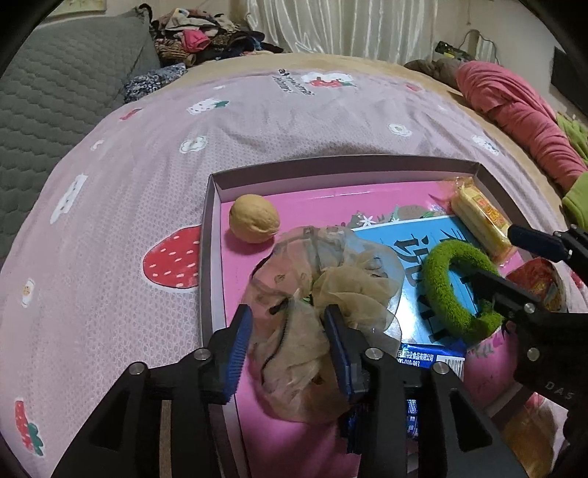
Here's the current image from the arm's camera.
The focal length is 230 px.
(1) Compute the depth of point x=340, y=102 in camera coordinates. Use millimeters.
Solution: 310 mm.
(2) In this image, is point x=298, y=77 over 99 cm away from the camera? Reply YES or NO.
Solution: NO.
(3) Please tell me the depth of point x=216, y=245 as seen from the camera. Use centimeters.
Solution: 14.7 cm.
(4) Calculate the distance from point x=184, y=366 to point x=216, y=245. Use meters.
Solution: 0.092 m.
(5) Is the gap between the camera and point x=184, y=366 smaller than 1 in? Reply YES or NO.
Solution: NO.
